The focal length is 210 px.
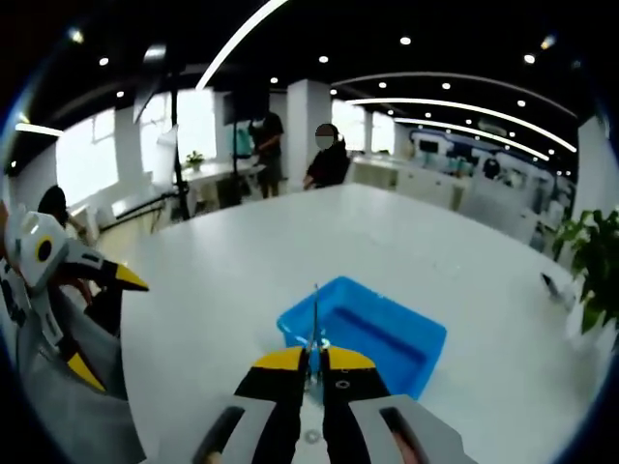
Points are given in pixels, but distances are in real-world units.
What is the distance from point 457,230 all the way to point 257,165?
2.095 m

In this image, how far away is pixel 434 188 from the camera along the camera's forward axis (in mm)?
2128

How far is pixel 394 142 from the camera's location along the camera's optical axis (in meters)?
5.179

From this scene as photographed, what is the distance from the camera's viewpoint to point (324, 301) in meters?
0.274

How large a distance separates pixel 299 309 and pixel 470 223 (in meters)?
0.830

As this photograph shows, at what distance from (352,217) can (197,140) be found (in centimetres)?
394.1

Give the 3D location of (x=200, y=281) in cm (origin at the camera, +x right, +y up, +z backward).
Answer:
(-21.5, -6.9, -35.1)

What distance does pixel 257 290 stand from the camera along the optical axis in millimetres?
342

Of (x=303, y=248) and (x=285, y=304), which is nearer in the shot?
(x=285, y=304)

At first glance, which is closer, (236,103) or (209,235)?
(209,235)

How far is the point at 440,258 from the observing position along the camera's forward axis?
438mm

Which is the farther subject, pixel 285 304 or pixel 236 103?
pixel 236 103

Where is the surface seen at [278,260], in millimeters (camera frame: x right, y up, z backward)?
(-72, -30, -427)

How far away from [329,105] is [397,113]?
2.716 metres

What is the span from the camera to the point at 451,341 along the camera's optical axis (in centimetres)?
23.1

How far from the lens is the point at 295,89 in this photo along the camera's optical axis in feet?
10.433

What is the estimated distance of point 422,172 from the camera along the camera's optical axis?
220.6cm

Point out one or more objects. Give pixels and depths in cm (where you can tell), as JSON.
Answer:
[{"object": "container", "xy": [381, 333], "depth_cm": 25.4}, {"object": "tweezers", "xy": [315, 314]}]
